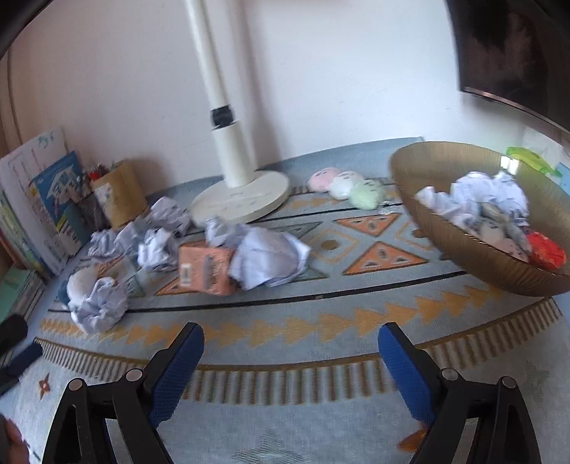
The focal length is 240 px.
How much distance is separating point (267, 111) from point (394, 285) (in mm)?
335

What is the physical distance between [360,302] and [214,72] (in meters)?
0.339

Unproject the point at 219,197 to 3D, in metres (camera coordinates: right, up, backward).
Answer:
(-0.099, 0.053, -0.345)

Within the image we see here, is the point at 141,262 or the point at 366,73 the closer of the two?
the point at 141,262

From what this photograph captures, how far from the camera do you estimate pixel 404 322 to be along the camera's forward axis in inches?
5.85

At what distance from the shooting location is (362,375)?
0.124 metres

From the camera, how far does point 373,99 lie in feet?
1.124

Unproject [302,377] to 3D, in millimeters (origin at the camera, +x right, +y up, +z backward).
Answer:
(11, -94, -132)

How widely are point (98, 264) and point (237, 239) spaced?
29.1 cm

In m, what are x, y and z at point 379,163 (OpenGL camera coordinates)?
(0.159, 0.121, -0.371)

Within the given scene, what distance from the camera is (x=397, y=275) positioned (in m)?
0.187

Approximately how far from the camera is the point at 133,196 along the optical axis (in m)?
0.375

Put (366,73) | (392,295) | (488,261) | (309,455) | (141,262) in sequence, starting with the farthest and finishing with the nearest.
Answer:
(366,73) > (141,262) > (392,295) > (488,261) > (309,455)

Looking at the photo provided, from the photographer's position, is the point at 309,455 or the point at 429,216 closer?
the point at 309,455

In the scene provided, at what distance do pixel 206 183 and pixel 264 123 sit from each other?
0.156 m

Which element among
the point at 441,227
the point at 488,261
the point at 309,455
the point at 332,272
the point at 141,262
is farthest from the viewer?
the point at 141,262

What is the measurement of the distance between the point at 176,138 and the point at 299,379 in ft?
1.424

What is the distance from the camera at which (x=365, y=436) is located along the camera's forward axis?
0.090 m

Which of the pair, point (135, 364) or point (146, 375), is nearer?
point (146, 375)

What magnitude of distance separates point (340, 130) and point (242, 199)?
214 mm

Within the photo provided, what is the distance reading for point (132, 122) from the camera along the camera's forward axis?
0.362 m

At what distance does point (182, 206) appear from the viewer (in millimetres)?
390

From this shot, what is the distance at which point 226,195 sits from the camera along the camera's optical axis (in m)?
0.346
